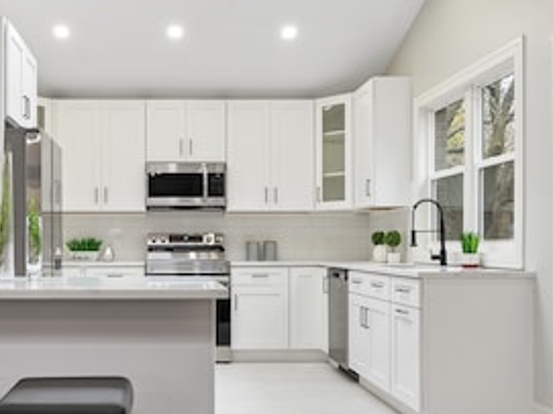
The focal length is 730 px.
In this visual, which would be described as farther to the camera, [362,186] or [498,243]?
[362,186]

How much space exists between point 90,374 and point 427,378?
7.14ft

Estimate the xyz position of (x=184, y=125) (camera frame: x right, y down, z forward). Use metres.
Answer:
(-0.82, -0.72, 6.46)

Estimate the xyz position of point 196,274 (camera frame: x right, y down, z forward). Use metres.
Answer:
(-0.70, 0.59, 6.30)

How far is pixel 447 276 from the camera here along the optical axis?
405 centimetres

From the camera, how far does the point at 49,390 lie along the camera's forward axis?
194 cm

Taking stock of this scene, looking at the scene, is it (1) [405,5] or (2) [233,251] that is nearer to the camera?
(1) [405,5]

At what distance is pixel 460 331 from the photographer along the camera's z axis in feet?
13.3

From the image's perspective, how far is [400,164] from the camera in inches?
237

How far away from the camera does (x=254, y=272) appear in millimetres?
6281

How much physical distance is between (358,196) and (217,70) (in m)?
1.61

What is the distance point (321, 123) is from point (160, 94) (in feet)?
4.82

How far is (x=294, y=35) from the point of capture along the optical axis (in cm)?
598

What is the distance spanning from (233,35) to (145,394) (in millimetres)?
4001

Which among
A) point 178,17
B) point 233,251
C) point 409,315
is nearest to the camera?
point 409,315

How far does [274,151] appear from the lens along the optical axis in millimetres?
6590

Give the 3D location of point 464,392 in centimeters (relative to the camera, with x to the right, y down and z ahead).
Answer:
(99, 100, 404)

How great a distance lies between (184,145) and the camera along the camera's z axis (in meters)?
6.46

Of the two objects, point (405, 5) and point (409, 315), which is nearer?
point (409, 315)

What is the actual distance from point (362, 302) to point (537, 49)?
1972 millimetres

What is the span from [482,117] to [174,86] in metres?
2.76

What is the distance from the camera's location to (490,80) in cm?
481

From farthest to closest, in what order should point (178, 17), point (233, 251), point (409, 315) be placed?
point (233, 251), point (178, 17), point (409, 315)
